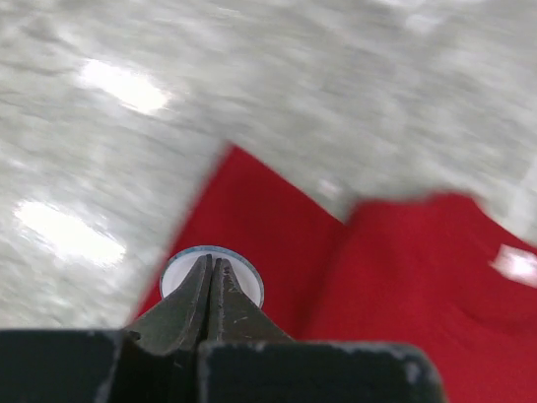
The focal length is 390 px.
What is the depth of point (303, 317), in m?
0.266
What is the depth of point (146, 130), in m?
0.230
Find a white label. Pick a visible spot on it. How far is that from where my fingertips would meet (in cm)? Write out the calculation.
Where the fingertips would meet: at (215, 266), depth ≈ 14.9 cm
White label: at (520, 266), depth ≈ 28.8 cm
Forward = object depth − fingertip depth = 28.8 − 14.9 = 13.9 cm
Right of the fingertips ≈ 22.5 cm
Down from the fingertips ≈ 1.7 cm
Distance = √(forward² + right² + down²) = √(13.9² + 22.5² + 1.7²) = 26.5 cm
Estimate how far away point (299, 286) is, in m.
0.264
